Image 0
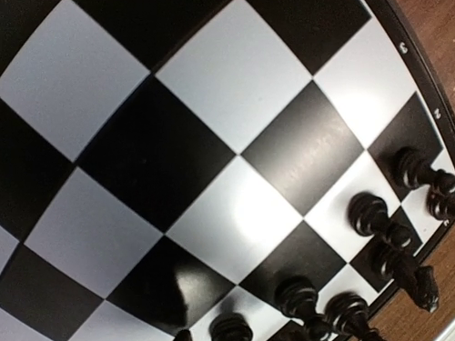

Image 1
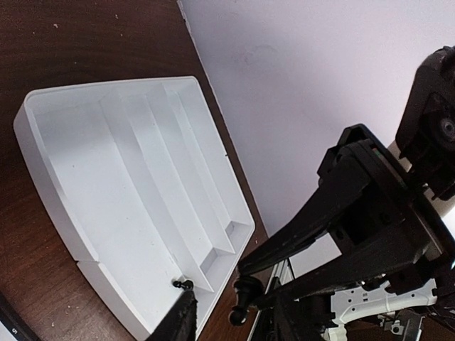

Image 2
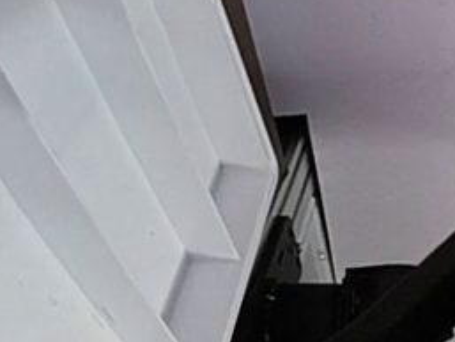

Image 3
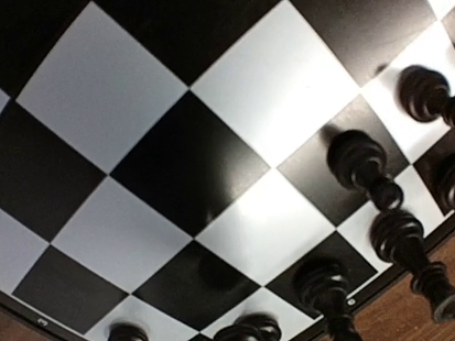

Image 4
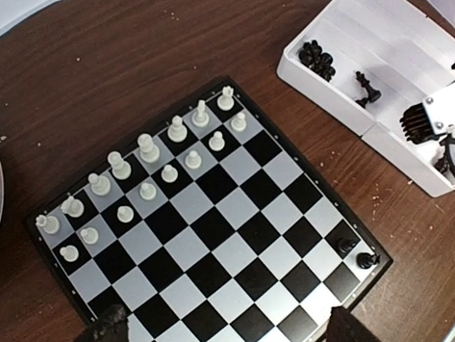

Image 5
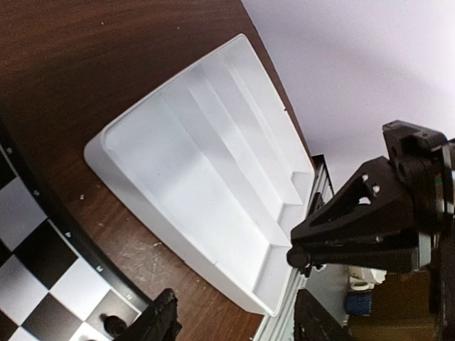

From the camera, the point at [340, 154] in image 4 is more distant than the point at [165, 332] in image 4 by 9.5 cm.
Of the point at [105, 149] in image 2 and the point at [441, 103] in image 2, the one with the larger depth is the point at [441, 103] in image 2.
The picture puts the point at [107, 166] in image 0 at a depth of 7.8 cm.
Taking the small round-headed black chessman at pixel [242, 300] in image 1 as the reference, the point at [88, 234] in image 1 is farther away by 8.3 cm.
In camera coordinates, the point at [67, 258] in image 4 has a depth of 27.5 cm.
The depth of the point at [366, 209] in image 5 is 11.9 cm.
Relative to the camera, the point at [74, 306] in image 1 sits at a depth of 15.1 cm.
